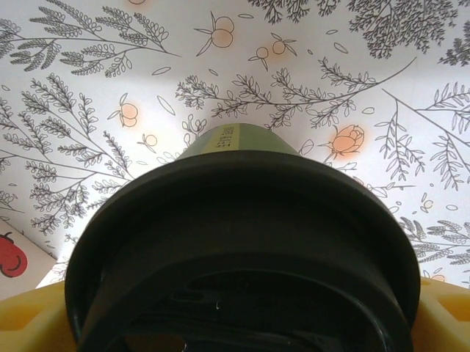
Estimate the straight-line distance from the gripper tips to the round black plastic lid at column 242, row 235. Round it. about 0.05 metres
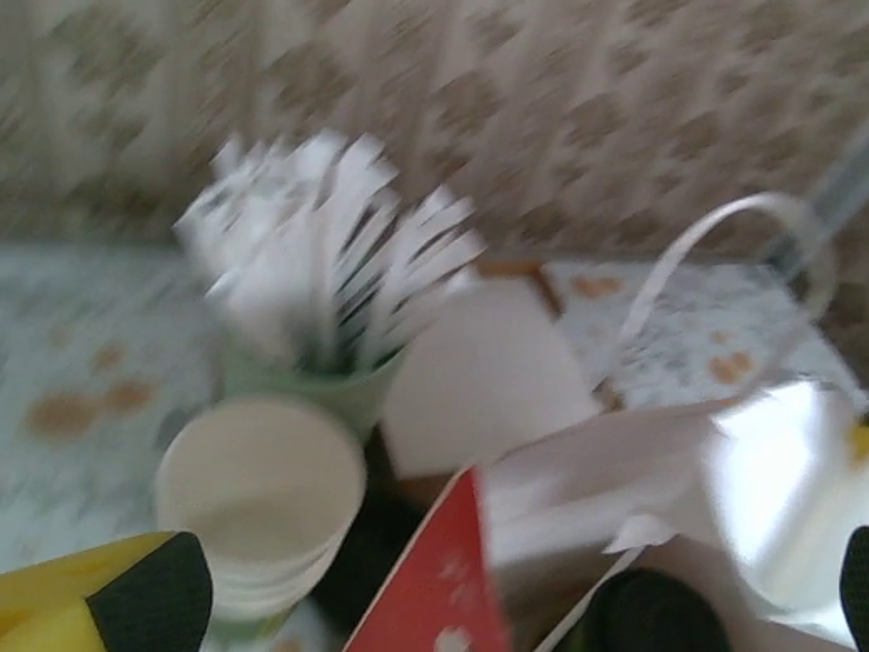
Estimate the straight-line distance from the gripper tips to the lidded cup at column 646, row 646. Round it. about 0.29 metres
